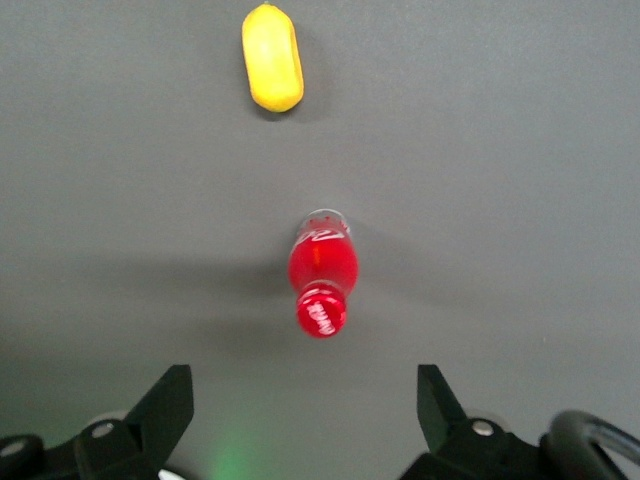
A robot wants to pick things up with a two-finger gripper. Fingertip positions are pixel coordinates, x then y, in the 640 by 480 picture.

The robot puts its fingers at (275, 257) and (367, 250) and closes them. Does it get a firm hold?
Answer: No

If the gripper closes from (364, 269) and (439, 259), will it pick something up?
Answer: No

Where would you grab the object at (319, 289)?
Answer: [[281, 294], [361, 293]]

